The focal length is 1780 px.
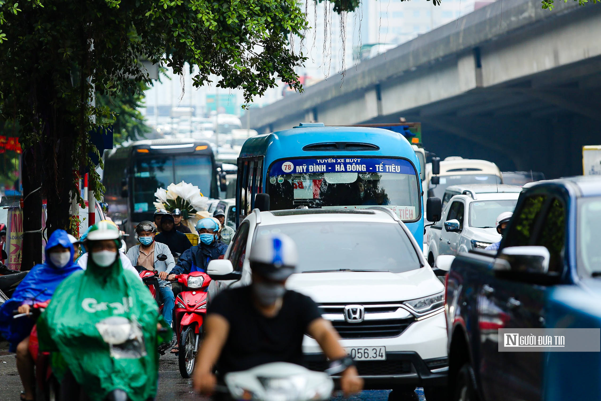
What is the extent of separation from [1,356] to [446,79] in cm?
5091

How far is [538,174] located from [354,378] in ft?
223

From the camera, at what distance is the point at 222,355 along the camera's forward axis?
7.91m

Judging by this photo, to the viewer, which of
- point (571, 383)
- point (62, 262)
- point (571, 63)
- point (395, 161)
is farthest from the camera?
point (571, 63)

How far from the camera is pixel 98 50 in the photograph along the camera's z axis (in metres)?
22.0

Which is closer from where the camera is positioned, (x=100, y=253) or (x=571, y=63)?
(x=100, y=253)

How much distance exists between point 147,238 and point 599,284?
13.4 m

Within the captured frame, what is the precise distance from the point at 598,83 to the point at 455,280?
5605 cm

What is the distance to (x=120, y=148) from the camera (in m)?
61.1

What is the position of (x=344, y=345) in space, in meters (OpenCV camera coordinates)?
(0.32, 1.07, 13.21)

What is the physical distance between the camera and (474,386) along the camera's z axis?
1031cm

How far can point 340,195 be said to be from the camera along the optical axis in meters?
26.7

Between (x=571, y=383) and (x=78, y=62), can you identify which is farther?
(x=78, y=62)

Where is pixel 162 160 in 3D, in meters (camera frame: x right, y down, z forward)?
(-4.20, -1.23, 54.28)

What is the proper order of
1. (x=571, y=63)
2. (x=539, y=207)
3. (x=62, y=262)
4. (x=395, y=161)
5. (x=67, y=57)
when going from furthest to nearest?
(x=571, y=63) > (x=395, y=161) > (x=67, y=57) > (x=62, y=262) > (x=539, y=207)

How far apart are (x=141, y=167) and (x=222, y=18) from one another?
32.4m

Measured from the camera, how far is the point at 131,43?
76.6 feet

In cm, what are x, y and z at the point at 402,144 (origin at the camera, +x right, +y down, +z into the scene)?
(158, -87, 2775)

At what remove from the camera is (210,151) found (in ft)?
181

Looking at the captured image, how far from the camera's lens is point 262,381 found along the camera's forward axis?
715 centimetres

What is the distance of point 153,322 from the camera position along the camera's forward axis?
10.5 meters

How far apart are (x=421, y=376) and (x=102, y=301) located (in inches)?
142

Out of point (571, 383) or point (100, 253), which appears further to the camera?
point (100, 253)
